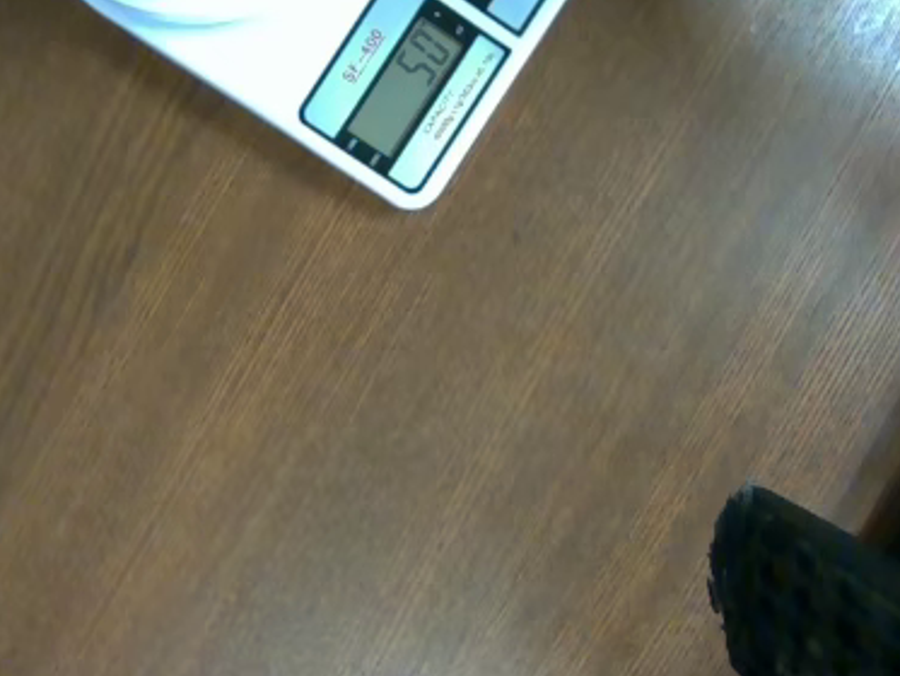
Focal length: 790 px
Prompt: How far does the hand need to go straight ahead to be even with the scale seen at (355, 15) in m? Reply in plain English.
Response: The approach-axis offset between the TCP and the scale is 0.233 m.

Prompt: As viewed from the wrist camera, by how much is the scale above or below the gripper's line in m? Reply in plain English.
Response: In the end effector frame, the vertical misalignment between the approach axis and the scale is 0.020 m up.

